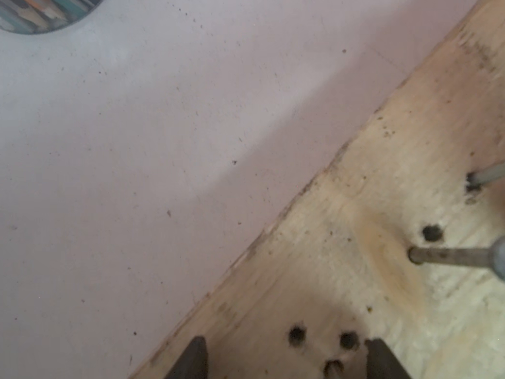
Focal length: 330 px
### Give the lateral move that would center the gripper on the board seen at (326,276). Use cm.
right by 1.4

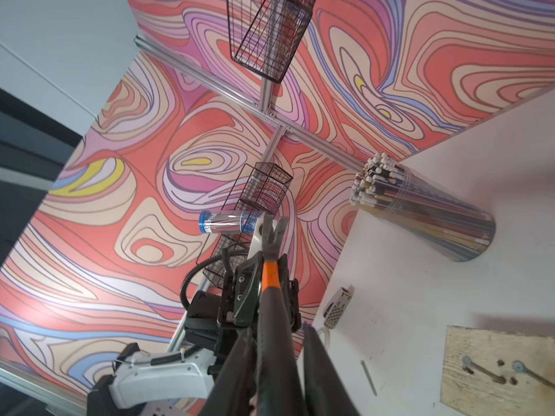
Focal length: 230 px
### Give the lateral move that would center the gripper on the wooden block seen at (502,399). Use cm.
right by 20.3

